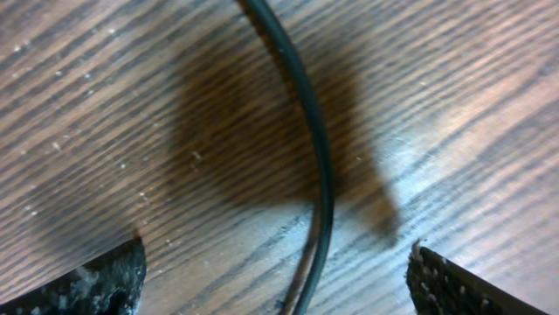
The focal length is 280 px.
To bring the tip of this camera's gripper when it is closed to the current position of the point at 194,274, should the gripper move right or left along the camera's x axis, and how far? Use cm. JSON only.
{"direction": "left", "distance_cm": 3.0}

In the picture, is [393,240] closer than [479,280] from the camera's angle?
No

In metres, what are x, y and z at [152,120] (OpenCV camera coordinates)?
(-0.036, -0.011, 0.079)

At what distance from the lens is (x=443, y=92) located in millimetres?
83

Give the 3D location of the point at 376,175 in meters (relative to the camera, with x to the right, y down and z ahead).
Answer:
(0.031, 0.006, 0.092)

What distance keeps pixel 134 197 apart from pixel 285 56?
62 millimetres

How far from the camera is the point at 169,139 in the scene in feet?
0.268

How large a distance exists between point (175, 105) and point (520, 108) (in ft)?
0.339

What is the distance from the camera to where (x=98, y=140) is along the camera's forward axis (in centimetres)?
8.0

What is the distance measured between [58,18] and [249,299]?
105mm

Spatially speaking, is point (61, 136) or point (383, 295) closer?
point (61, 136)

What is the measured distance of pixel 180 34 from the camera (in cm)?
7.2

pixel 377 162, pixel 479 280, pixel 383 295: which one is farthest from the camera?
pixel 383 295

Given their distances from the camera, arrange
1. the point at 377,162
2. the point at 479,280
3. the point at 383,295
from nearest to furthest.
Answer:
the point at 479,280, the point at 377,162, the point at 383,295

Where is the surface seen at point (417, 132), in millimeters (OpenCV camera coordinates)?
(42, -8, 87)

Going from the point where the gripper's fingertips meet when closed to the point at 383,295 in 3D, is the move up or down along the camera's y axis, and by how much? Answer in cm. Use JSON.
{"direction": "down", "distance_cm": 2.1}

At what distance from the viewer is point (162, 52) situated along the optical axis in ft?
0.238

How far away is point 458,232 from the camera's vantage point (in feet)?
0.341

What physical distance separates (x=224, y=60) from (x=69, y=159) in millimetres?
54

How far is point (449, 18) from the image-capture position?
7.5 cm

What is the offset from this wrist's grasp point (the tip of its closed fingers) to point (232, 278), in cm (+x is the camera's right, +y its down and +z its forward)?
(-1.6, 1.0, 0.8)

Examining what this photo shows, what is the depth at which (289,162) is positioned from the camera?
0.087 m

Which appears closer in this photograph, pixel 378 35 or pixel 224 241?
pixel 378 35

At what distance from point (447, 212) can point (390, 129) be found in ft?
0.132

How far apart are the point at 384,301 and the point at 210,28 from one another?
11.7 cm

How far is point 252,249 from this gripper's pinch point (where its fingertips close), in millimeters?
10

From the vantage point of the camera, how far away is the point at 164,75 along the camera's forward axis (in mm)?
75
